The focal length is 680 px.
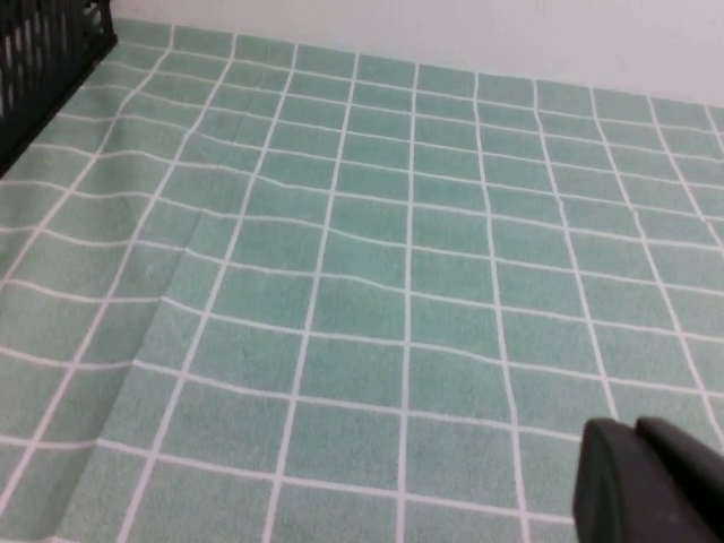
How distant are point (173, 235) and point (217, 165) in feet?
0.250

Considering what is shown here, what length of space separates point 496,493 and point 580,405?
2.72 inches

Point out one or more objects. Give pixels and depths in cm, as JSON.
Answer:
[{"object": "holder", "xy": [45, 51], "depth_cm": 42.9}]

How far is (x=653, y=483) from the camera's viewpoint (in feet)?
0.297

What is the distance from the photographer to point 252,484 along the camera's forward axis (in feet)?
0.861

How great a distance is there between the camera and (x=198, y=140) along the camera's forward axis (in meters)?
0.442

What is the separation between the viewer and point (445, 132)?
1.634ft

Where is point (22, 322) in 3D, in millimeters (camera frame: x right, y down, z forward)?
(-147, 19, 306)

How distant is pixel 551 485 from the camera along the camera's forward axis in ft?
0.928

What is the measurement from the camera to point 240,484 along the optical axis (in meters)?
0.261

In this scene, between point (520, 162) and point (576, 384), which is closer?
point (576, 384)

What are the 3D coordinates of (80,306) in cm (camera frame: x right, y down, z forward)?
(-12.7, 1.2, 31.9)

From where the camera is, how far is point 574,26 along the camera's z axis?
543 mm

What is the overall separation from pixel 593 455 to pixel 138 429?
20.7 cm

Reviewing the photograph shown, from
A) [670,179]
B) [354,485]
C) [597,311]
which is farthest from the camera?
[670,179]

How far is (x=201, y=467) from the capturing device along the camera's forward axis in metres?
0.264

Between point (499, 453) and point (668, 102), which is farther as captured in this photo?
point (668, 102)

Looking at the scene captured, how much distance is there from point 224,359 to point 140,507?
0.077 meters
